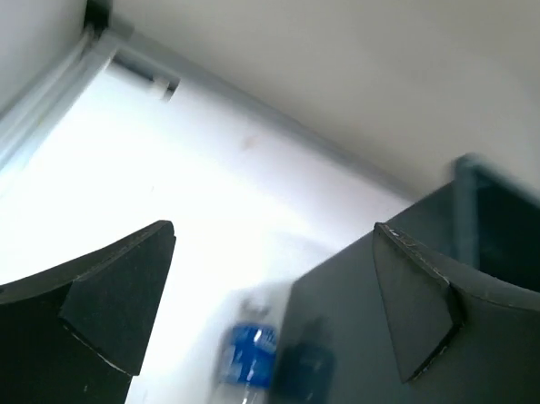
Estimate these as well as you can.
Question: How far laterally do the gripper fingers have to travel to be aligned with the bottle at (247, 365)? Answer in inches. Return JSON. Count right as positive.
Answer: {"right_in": -1.5}

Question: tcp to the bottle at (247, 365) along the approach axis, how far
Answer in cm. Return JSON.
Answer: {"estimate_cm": 2.4}

